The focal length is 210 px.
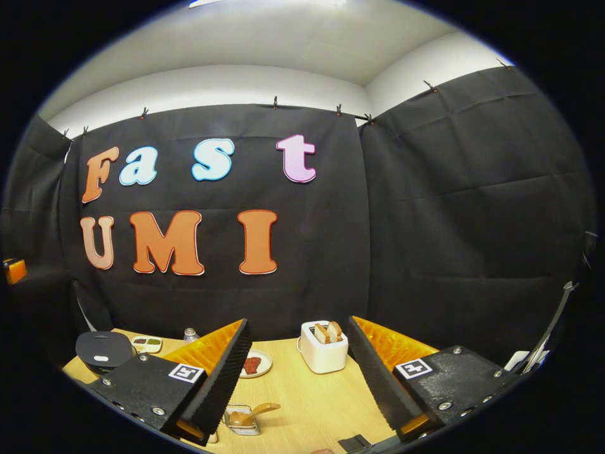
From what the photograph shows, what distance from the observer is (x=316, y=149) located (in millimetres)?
967

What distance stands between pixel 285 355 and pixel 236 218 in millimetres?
687

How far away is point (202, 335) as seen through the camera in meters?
0.754

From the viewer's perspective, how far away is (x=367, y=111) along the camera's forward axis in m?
1.616

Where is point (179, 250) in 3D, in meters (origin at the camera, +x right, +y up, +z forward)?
(-0.529, -0.113, 0.747)

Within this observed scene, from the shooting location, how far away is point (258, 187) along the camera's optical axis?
0.865 m

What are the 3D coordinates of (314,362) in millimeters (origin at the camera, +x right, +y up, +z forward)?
(42, -500, 517)

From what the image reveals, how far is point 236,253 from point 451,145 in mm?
1061

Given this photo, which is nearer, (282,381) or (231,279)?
(282,381)

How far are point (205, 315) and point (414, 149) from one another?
131.1cm

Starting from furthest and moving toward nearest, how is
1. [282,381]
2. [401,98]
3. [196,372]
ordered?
1. [401,98]
2. [282,381]
3. [196,372]

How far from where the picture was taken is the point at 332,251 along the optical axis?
0.942 meters

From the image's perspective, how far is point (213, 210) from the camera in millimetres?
802

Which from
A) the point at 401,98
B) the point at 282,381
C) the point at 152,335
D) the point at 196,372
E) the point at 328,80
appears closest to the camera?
the point at 196,372

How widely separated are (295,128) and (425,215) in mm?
784

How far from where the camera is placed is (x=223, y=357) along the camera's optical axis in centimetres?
8.5

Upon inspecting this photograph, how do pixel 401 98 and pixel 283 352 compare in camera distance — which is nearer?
pixel 283 352

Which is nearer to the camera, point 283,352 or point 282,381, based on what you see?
point 282,381

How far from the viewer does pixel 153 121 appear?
71.4 centimetres

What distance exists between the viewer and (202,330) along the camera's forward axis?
0.757m

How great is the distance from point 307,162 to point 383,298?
2.779 feet

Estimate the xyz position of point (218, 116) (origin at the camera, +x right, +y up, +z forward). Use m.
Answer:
(-0.417, 0.637, 0.818)

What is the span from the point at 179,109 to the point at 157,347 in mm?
1335
